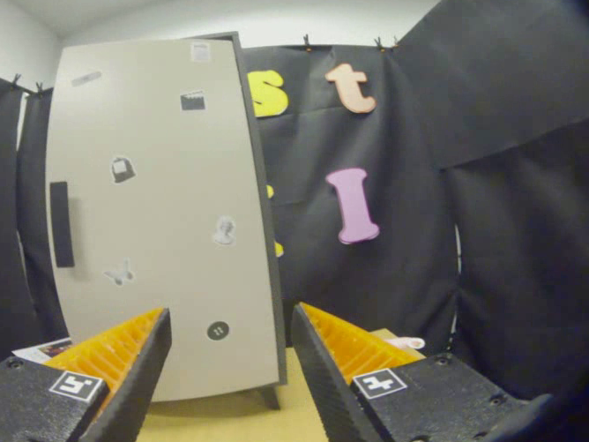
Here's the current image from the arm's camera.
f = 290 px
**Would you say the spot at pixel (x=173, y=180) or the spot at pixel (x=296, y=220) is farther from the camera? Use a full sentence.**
Ranking the spot at pixel (x=173, y=180) and the spot at pixel (x=296, y=220) by depth, the farther comes out as the spot at pixel (x=296, y=220).

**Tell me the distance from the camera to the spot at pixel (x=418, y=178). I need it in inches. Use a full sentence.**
The spot at pixel (x=418, y=178) appears at a camera distance of 43.2 inches.

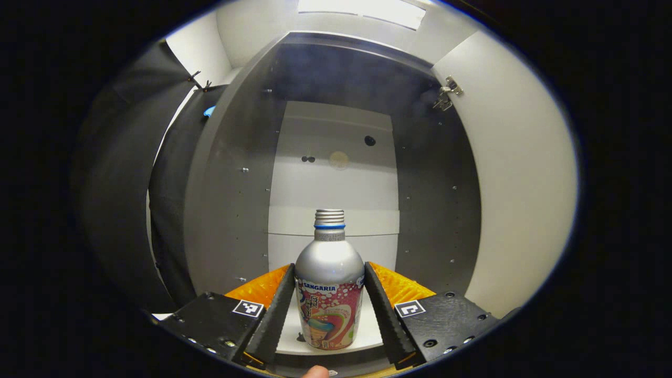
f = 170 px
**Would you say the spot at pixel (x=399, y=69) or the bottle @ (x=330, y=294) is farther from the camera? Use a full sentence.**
Ranking the spot at pixel (x=399, y=69) and the bottle @ (x=330, y=294) by depth, the farther comes out as the spot at pixel (x=399, y=69).

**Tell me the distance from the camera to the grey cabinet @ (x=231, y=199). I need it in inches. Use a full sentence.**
The grey cabinet @ (x=231, y=199) appears at a camera distance of 6.2 inches.

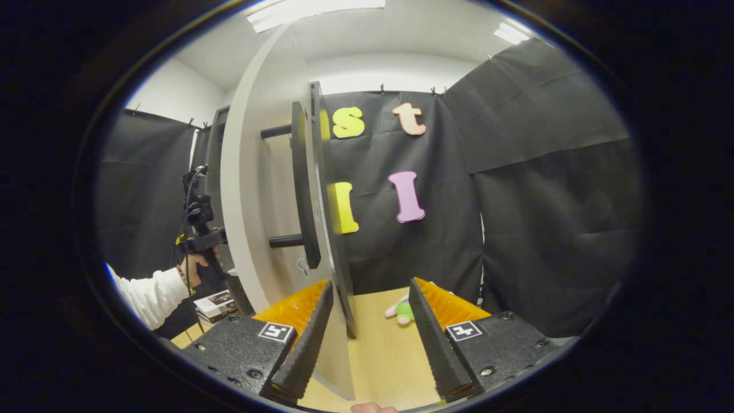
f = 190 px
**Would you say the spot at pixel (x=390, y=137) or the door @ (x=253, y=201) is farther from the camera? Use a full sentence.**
Ranking the spot at pixel (x=390, y=137) and the door @ (x=253, y=201) by depth, the farther comes out as the spot at pixel (x=390, y=137).

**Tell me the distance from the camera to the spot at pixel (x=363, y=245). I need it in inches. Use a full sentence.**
The spot at pixel (x=363, y=245) appears at a camera distance of 38.8 inches.

